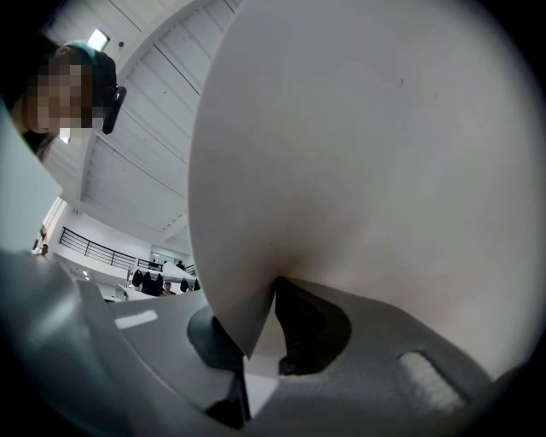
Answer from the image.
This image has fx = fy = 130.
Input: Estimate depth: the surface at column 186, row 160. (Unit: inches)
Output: 57.1in
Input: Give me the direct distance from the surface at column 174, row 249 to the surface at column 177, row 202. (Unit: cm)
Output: 146.3cm
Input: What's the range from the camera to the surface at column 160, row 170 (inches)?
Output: 56.1in
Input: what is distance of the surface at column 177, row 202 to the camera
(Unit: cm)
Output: 197.1cm
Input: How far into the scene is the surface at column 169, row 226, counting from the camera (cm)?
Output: 235.1cm
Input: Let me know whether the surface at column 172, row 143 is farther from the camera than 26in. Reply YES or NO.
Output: YES
